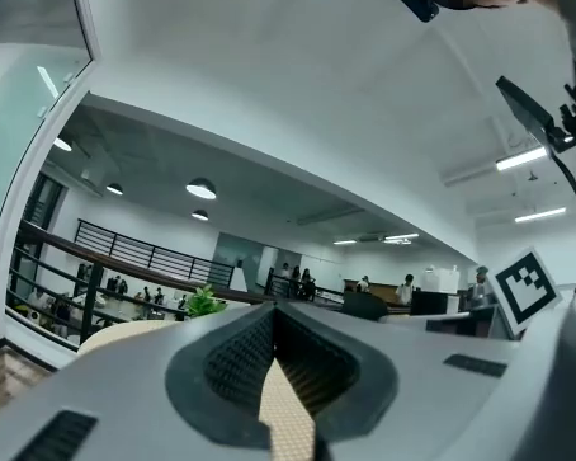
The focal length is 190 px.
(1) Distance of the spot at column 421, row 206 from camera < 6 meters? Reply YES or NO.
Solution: YES
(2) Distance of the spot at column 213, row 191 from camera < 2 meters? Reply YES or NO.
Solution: NO
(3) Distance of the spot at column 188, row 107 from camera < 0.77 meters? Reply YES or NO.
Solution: NO
